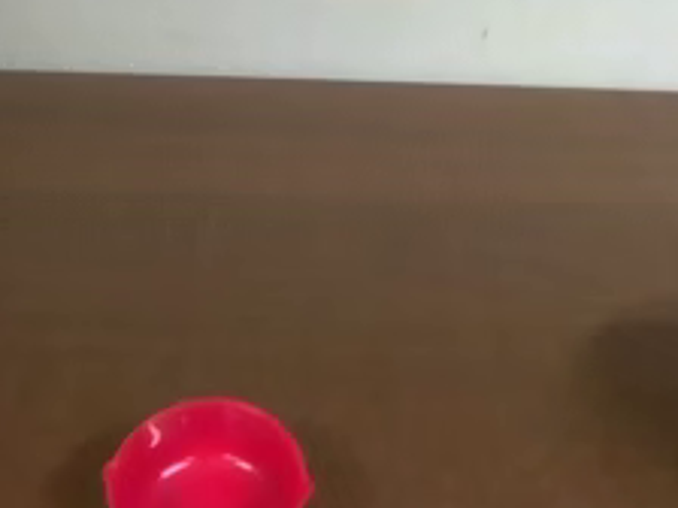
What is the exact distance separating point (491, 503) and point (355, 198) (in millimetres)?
204

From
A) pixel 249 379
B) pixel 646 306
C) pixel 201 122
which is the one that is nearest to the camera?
pixel 249 379

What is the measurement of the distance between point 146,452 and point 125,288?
0.132 m

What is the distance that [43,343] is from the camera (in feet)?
1.266

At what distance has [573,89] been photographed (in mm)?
631

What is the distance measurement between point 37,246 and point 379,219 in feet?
0.527

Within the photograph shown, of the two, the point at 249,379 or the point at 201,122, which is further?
the point at 201,122

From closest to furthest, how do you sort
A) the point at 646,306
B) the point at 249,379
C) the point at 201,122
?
the point at 249,379 < the point at 646,306 < the point at 201,122

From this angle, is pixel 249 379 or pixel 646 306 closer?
pixel 249 379

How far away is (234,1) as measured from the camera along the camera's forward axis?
0.601 meters

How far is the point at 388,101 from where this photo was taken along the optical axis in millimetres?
601

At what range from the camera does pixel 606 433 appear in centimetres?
36.1

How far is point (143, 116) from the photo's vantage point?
0.565m

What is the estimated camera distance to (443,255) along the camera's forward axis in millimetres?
455

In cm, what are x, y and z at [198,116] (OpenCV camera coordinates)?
(-8.2, -8.0, 56.9)

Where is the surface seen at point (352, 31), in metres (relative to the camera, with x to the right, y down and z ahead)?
(0.008, -0.140, 0.614)

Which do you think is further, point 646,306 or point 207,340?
point 646,306

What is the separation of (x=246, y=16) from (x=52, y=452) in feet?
1.137

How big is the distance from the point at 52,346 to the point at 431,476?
15.5cm

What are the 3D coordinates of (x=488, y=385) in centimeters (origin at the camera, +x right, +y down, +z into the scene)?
(5.7, 5.0, 38.0)

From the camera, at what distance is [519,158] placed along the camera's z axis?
21.48 inches

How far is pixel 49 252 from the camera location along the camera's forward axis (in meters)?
0.440

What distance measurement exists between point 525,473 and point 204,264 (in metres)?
0.171
